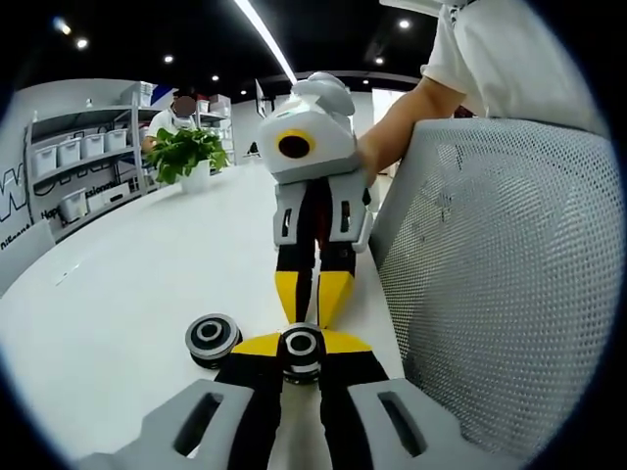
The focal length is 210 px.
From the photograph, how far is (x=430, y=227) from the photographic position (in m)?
0.18

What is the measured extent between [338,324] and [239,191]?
0.61m

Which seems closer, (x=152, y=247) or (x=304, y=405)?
(x=304, y=405)

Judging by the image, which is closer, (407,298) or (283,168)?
(283,168)

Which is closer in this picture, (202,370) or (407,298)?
(202,370)

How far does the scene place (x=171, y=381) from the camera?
0.10m

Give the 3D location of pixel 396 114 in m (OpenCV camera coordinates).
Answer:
(0.127, -0.187, 0.252)

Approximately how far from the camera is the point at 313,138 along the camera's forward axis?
0.14 m

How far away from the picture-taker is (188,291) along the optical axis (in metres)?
0.20

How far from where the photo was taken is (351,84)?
4.04 m

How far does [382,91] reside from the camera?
405.5 centimetres

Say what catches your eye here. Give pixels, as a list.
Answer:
- grey wall [19, 147]

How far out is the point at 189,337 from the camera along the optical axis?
0.391 ft

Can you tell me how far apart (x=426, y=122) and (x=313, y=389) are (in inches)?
12.23

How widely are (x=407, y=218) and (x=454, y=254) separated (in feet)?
0.30

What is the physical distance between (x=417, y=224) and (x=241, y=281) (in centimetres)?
20.2

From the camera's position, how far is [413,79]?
3.27m

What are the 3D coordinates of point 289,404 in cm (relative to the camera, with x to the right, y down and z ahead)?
(-1.3, 10.0, 9.5)
